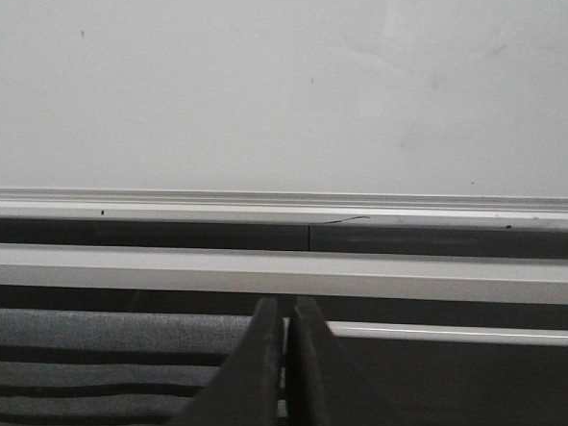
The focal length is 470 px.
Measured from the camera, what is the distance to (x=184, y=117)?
23.5cm

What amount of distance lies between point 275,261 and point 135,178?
0.295 ft

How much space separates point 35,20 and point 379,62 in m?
0.157

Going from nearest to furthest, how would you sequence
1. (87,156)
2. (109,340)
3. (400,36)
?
(400,36) < (87,156) < (109,340)

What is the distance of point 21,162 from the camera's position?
25.7 cm

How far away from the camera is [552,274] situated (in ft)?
0.878

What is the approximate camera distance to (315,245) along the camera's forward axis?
0.879ft

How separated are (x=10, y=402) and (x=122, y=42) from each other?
29.9 cm

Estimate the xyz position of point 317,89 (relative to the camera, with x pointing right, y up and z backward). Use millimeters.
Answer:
(16, 58, -220)

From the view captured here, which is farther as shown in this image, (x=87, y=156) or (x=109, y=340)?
(x=109, y=340)

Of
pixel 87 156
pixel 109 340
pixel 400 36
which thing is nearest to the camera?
pixel 400 36

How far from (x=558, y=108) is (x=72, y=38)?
0.222 m

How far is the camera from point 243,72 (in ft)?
0.719

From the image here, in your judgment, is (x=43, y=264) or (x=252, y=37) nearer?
(x=252, y=37)

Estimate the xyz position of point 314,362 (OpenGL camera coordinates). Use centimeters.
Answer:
(0.5, -2.6, -8.4)

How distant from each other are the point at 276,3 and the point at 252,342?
0.523 feet

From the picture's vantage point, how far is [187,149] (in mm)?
245

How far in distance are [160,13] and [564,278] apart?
9.95 inches

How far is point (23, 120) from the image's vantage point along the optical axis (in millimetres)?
243

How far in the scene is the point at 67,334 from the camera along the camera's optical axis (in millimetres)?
320

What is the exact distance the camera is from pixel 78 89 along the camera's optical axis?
23.2 centimetres

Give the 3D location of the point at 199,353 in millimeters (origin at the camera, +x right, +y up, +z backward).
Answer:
(-57, -94, -324)

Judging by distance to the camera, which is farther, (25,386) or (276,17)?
(25,386)
